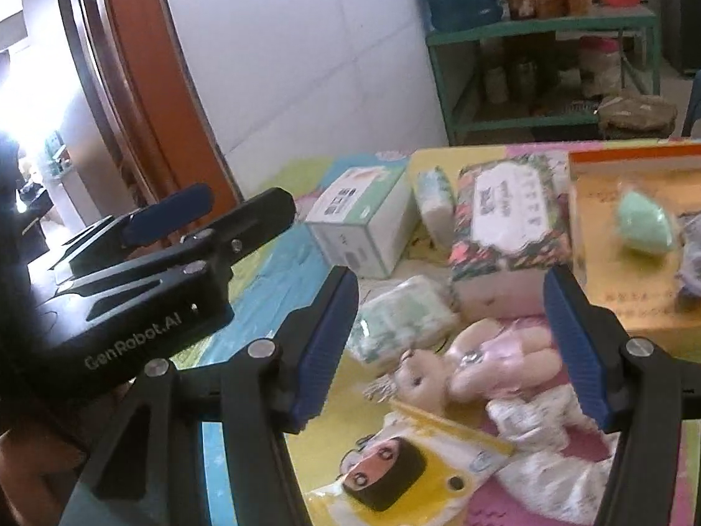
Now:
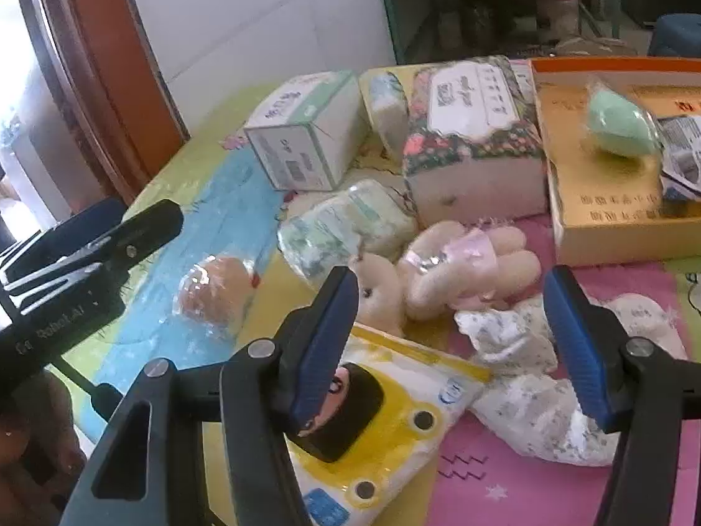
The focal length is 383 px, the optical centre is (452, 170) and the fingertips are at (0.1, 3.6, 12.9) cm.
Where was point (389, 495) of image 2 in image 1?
out of view
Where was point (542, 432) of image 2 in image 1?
[549, 497]
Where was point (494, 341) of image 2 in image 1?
[516, 427]
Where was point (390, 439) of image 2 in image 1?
[429, 496]
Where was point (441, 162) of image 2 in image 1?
[481, 271]
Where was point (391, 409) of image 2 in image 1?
[431, 474]
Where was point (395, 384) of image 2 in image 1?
[436, 455]
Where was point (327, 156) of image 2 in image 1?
[381, 249]
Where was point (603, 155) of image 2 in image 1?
[627, 253]
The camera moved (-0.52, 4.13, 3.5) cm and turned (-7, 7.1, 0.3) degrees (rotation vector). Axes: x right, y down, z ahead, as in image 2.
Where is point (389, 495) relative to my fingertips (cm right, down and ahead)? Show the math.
In image 1: out of view, so can't triangulate
Depth by eye ≈ 11.4 cm
Right of the camera ≈ -2.6 cm
Down from the camera ≈ 13.4 cm
From the fingertips = (right, down, depth) - fingertips = (-2.6, 13.4, 11.4) - (0.1, 3.6, 12.9) = (-2.7, 9.8, -1.5) cm
If I closed now, would that point be between the fingertips? no
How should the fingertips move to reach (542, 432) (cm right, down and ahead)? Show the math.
In image 1: (549, 497)
Lens distortion: too large to triangulate
Depth by eye ≈ 12.2 cm
Right of the camera ≈ 3.5 cm
Down from the camera ≈ 10.3 cm
From the fingertips = (right, down, depth) - fingertips = (3.5, 10.3, 12.2) - (0.1, 3.6, 12.9) = (3.4, 6.7, -0.7) cm
If I closed now, would that point be between the fingertips? no
